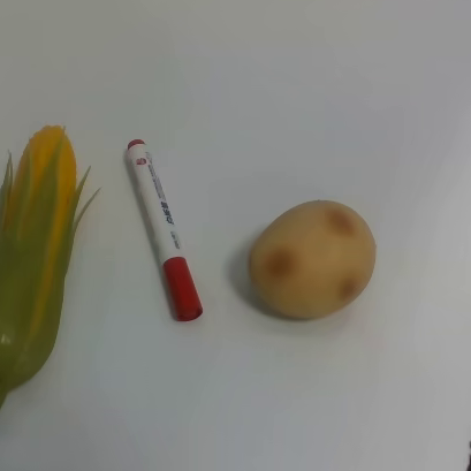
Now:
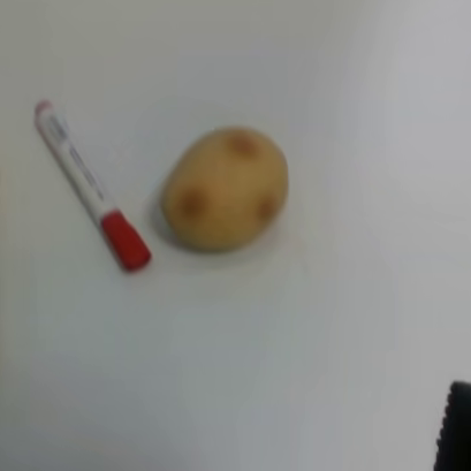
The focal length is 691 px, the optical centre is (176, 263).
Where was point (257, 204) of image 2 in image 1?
[343, 280]
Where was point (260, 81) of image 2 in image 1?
[363, 168]
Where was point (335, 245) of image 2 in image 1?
[406, 340]
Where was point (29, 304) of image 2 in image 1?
[98, 319]
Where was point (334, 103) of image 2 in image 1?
[431, 205]
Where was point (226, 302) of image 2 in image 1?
[287, 366]
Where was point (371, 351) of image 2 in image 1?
[422, 452]
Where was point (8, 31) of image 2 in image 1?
[136, 67]
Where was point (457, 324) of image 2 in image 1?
out of view
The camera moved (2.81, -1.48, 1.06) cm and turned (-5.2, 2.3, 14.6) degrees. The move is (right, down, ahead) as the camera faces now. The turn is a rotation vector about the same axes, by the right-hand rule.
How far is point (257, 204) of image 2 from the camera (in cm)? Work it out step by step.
In image 1: (343, 280)
Lens distortion: small
Without the rotation = (343, 280) rotated by (5.2, -2.3, -14.6) degrees = (306, 179)
Shift in x = 306 - 257 = 49 px
Pixels from centre = 306 - 176 = 130 px
Depth = (focal length * move right - pixels from centre * move ahead) / shift = (691 * 2.81 - 130 * 1.06) / 49 = (1941.71 - 137.8) / 49 = 1803.91 / 49 = 36.8 cm
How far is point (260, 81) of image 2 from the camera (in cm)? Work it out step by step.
In image 1: (363, 168)
Lens distortion: small
Without the rotation = (363, 168) rotated by (5.2, -2.3, -14.6) degrees = (299, 64)
Shift in x = 299 - 260 = 39 px
Pixels from centre = 299 - 176 = 123 px
Depth = (focal length * move right - pixels from centre * move ahead) / shift = (691 * 2.81 - 123 * 1.06) / 39 = (1941.71 - 130.38) / 39 = 1811.33 / 39 = 46.4 cm
